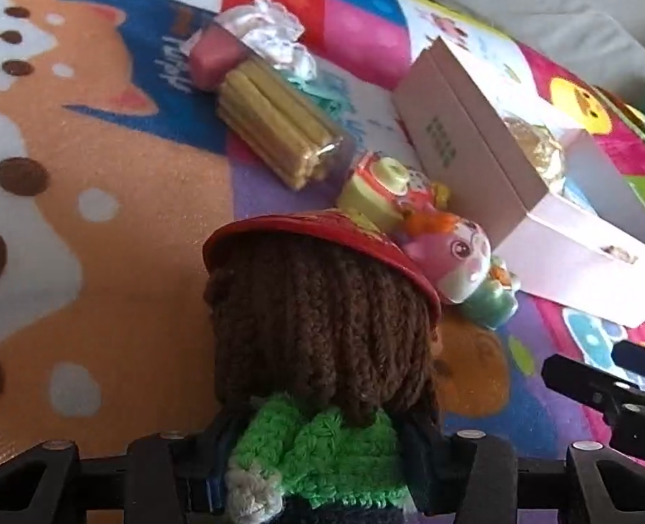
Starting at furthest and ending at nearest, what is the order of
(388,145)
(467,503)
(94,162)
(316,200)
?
(388,145) > (316,200) > (94,162) > (467,503)

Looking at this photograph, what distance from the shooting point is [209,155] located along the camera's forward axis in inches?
9.83

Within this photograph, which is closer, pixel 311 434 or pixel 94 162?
pixel 311 434

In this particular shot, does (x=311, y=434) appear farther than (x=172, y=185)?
No

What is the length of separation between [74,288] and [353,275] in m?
0.096

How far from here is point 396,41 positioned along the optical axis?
49.6cm

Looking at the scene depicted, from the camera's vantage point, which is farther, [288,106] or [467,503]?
[288,106]

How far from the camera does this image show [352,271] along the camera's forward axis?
129mm

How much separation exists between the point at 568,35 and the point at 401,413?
1348mm

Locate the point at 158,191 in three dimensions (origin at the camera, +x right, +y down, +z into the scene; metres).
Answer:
(-0.068, -0.030, 0.216)

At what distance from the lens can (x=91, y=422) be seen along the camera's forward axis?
13.7cm

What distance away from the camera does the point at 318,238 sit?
0.430 feet

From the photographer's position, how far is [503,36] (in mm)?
646

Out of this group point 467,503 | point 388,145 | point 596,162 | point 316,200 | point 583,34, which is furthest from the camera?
point 583,34

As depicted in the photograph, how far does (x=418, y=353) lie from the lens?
130 millimetres

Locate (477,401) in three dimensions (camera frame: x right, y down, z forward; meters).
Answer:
(0.071, 0.063, 0.231)

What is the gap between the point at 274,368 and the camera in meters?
0.120

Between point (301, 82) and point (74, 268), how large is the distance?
0.615 feet

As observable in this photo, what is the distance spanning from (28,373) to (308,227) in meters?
0.090

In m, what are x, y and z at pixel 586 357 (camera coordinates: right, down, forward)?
(0.171, 0.060, 0.312)

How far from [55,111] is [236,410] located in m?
0.170

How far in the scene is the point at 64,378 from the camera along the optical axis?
5.55 inches

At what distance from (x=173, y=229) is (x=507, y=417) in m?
0.172
